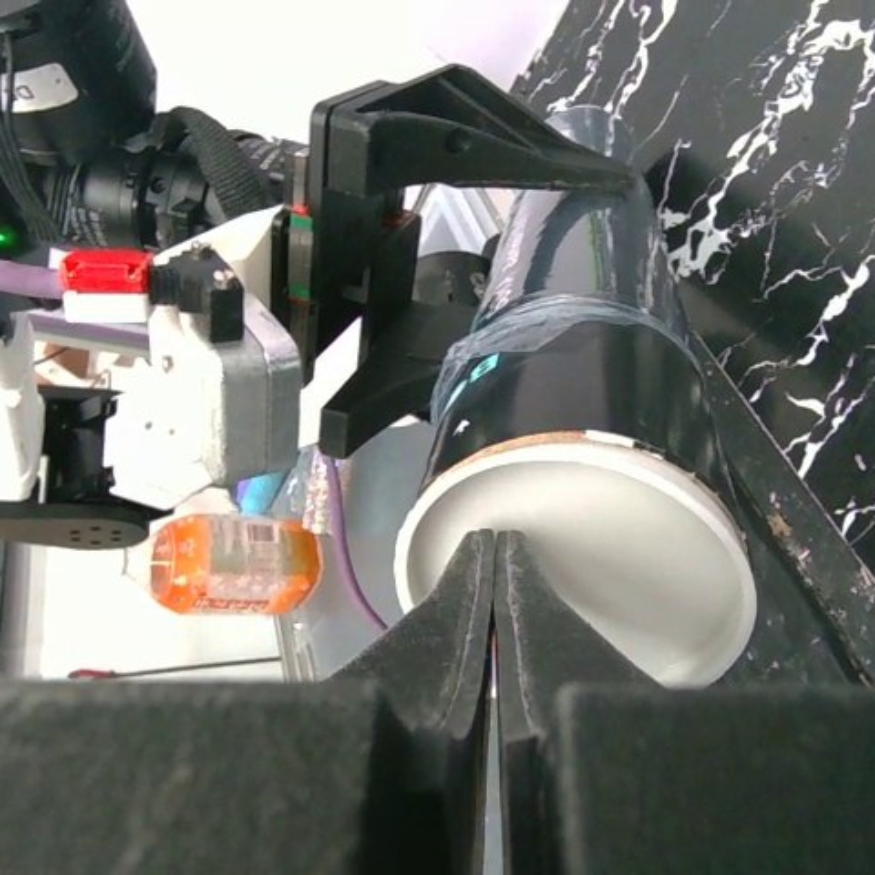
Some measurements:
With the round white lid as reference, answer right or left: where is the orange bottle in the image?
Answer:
Left.
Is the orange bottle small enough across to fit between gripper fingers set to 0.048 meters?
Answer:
No.
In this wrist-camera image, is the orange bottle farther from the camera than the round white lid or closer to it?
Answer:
Farther.
